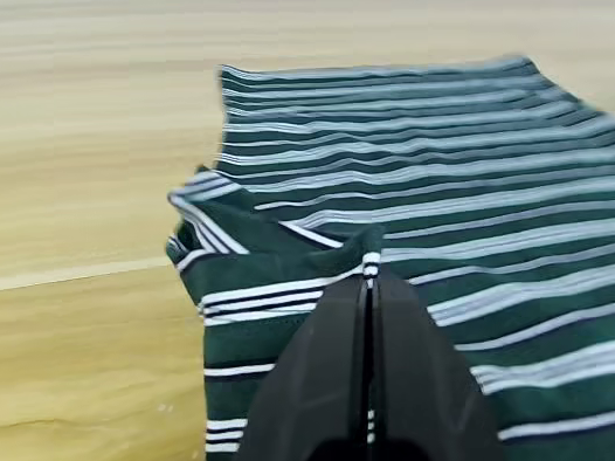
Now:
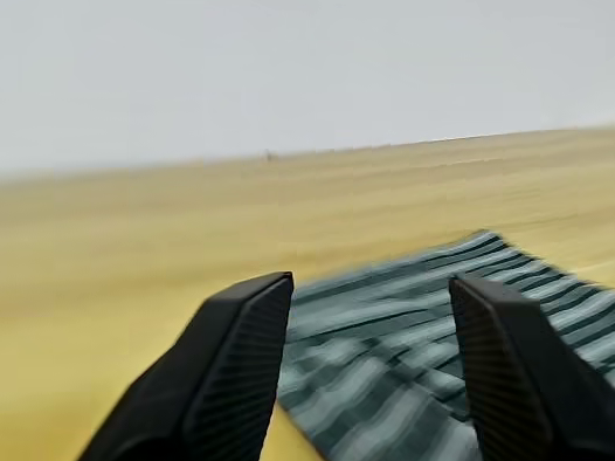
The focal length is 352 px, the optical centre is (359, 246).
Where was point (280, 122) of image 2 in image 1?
out of view
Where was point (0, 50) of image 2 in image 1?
out of view
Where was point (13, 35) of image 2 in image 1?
out of view
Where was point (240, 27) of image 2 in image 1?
out of view
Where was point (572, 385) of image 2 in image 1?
on the gripper
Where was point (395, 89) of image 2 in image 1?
out of view
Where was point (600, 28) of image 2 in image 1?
out of view
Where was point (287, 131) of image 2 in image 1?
out of view
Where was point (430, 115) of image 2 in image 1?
out of view
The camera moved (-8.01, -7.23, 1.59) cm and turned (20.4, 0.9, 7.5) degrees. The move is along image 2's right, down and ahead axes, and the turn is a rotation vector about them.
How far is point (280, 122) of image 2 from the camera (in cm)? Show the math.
Match in image 1: out of view, so can't triangulate
Depth by eye ≈ 59.9 cm
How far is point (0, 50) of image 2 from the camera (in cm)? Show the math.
Match in image 1: out of view, so can't triangulate
Depth by eye ≈ 46.2 cm
